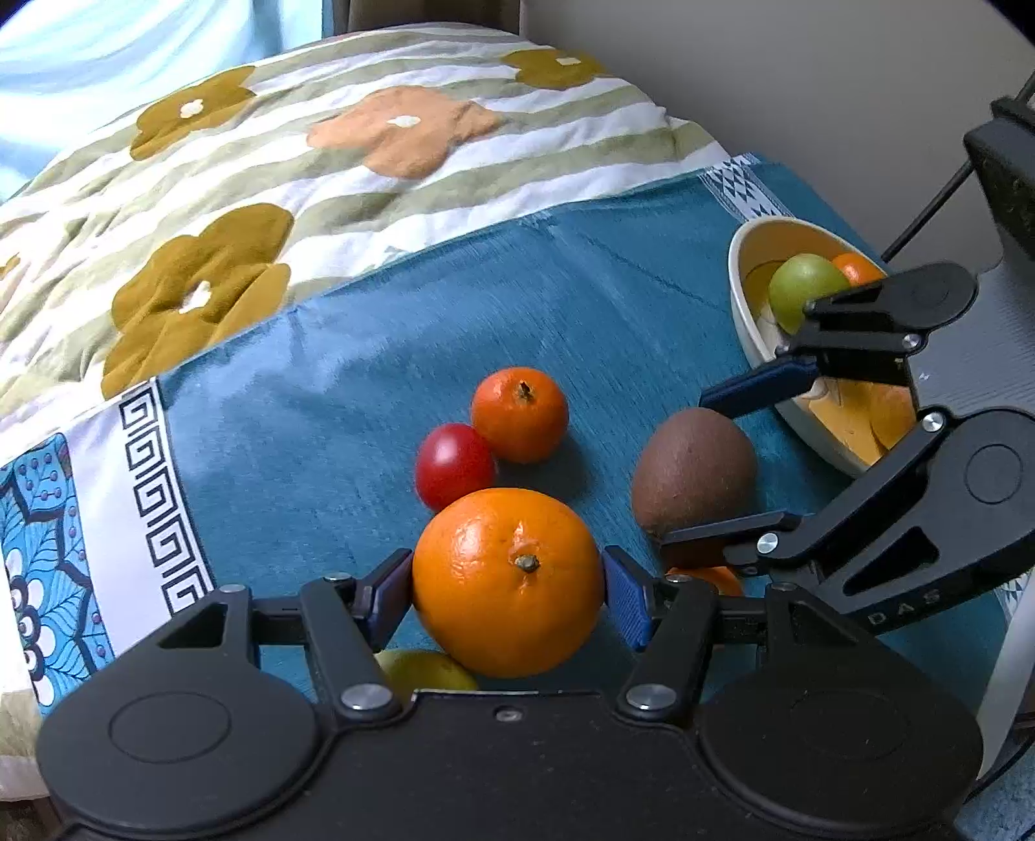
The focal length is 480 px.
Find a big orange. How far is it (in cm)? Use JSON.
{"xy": [508, 579], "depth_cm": 12.3}
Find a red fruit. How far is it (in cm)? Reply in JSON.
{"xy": [454, 457], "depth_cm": 17.7}
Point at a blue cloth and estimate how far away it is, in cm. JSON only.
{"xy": [299, 424], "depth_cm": 19.8}
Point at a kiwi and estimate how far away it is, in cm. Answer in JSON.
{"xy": [695, 474], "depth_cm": 17.5}
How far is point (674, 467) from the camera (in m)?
0.177
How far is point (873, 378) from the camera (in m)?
0.141
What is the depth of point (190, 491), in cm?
17.8
